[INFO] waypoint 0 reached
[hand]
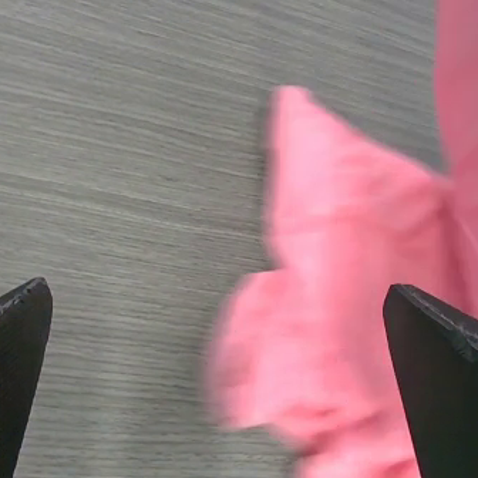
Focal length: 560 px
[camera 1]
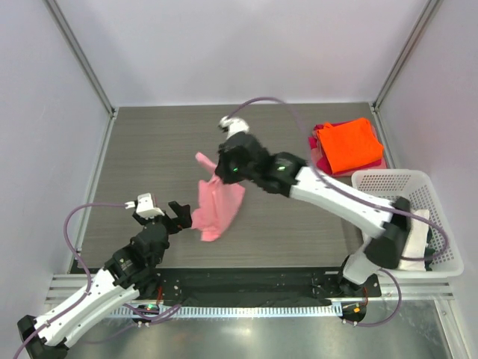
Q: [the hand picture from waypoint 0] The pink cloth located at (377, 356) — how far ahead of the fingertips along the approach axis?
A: 5.3 centimetres.
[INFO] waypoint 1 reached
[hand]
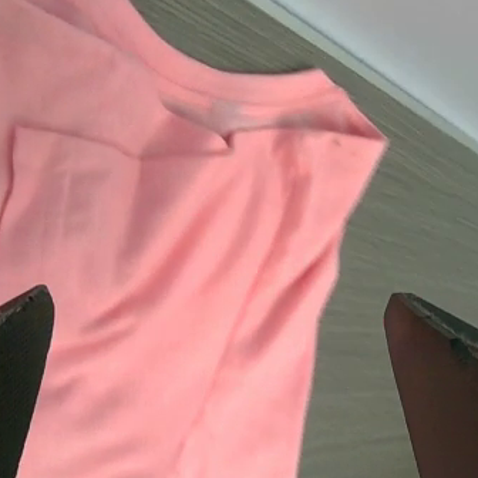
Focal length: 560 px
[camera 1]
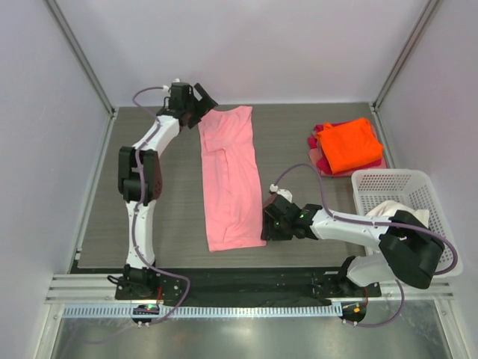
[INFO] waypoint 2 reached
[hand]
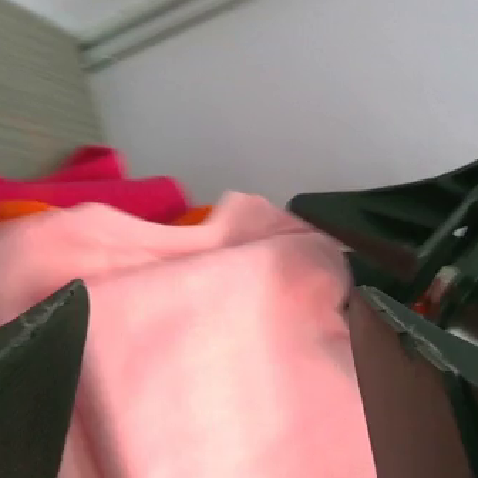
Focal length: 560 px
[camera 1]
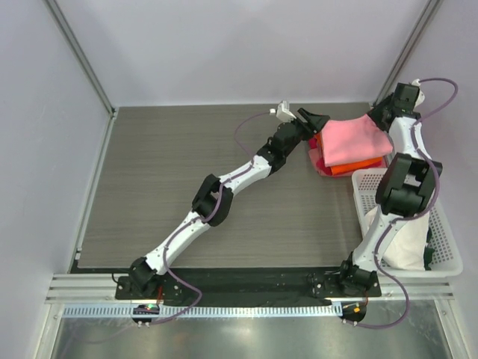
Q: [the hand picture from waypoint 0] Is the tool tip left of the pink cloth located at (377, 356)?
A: Yes.
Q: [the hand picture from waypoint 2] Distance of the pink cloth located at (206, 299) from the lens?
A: 22.7 centimetres.
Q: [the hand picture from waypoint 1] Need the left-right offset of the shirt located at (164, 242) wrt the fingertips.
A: 2.9 centimetres left.
